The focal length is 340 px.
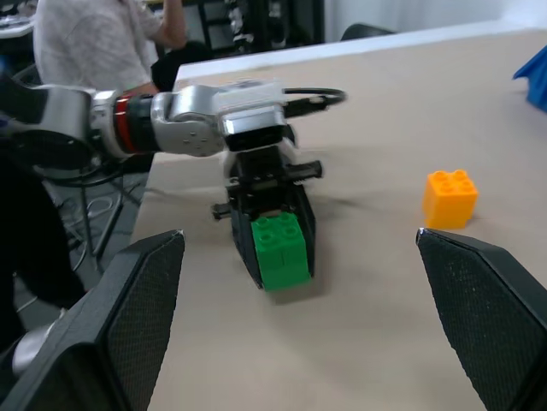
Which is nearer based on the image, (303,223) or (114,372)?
(114,372)

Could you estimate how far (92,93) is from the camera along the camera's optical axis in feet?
1.055

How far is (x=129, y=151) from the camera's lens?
0.328 m

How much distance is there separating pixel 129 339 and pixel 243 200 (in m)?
0.208

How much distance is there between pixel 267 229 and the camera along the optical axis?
0.779 ft

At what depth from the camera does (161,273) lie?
0.266ft

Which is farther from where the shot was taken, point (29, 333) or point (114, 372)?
point (29, 333)

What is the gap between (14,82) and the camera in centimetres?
28.4

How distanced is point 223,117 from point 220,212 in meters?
0.091

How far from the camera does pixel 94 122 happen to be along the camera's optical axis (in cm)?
31.1

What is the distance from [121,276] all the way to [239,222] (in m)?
0.193

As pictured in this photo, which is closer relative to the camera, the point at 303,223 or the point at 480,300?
the point at 480,300

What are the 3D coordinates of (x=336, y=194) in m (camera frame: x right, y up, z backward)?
(0.066, 0.010, -0.330)

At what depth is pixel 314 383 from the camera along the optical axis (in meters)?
0.196

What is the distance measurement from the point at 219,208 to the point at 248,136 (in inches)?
3.38

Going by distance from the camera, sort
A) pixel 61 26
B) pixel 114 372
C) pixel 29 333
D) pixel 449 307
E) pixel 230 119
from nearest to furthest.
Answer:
pixel 114 372
pixel 449 307
pixel 230 119
pixel 29 333
pixel 61 26

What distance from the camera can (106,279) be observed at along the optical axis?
68 millimetres

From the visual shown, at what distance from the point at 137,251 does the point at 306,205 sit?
0.658 ft

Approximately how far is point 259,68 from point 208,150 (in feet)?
1.657

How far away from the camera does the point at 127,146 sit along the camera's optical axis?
0.322 metres

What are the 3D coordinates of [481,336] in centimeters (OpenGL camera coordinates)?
(4.6, -2.9, -7.2)

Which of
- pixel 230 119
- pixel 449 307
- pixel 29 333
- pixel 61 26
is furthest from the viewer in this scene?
pixel 61 26

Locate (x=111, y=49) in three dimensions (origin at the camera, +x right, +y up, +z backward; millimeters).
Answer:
(-407, 401, -856)
